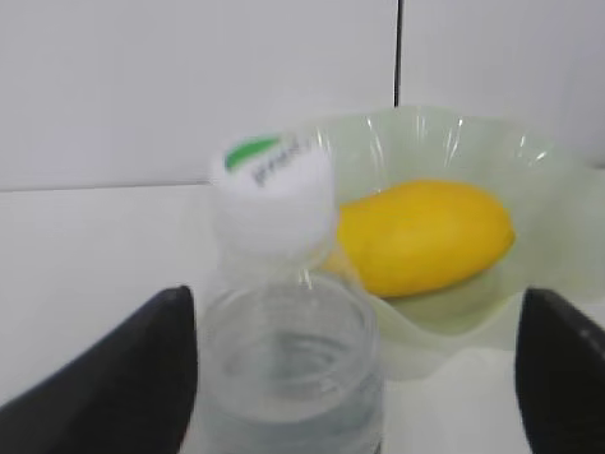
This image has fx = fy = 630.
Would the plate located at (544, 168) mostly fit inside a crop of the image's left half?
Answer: no
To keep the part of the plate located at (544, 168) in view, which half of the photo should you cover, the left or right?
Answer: left
